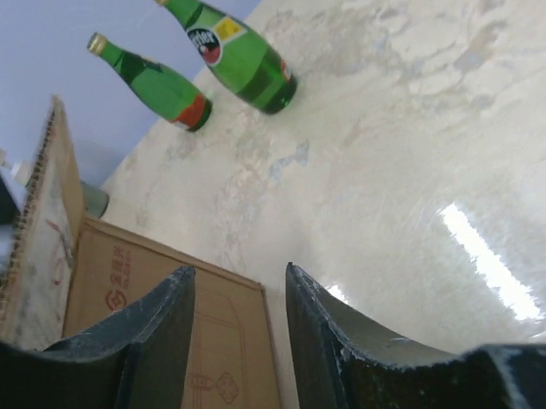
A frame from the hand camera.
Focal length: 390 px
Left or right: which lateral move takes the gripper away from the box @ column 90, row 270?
Right.
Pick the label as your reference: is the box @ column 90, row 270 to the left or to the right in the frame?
Left.
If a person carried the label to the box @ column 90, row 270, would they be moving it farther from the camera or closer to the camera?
Closer.
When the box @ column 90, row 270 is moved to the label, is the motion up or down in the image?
Up.
